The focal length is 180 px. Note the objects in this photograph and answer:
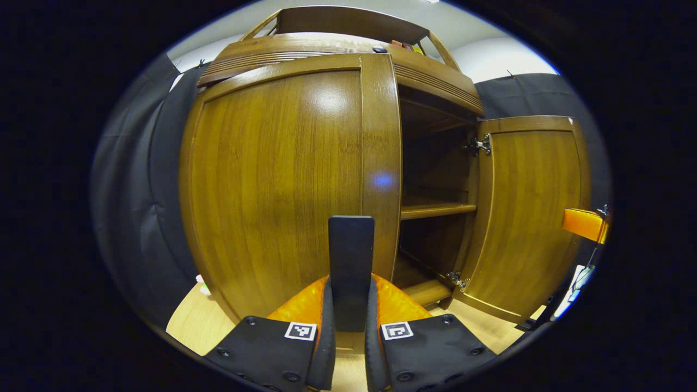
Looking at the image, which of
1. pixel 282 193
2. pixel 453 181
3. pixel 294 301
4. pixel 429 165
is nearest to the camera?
pixel 294 301

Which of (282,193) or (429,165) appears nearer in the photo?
(282,193)

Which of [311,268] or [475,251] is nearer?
[311,268]

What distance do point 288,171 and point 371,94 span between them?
0.369 ft

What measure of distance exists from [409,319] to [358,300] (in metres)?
0.049

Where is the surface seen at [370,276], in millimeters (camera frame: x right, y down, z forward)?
(16, 62, 110)

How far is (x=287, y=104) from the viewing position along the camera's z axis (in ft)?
0.430

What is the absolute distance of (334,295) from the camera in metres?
0.107

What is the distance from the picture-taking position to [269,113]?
131 millimetres

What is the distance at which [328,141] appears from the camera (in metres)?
0.141

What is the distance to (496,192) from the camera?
0.248m

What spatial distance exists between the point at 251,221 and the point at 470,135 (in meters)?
0.443

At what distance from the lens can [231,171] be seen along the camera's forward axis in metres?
0.152

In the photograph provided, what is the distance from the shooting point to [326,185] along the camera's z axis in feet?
0.525

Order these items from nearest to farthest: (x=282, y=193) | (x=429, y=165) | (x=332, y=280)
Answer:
(x=332, y=280), (x=282, y=193), (x=429, y=165)

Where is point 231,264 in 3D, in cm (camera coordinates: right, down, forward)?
(-14.6, 9.4, 16.7)

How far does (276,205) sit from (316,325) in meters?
0.129

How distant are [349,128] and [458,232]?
1.284 ft

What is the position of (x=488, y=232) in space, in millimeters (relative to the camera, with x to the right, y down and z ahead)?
(290, 80, 267)

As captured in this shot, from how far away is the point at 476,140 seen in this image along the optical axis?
0.284 metres

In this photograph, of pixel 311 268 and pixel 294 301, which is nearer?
pixel 294 301

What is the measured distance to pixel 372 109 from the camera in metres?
0.135

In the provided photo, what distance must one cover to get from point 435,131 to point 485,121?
16.7cm
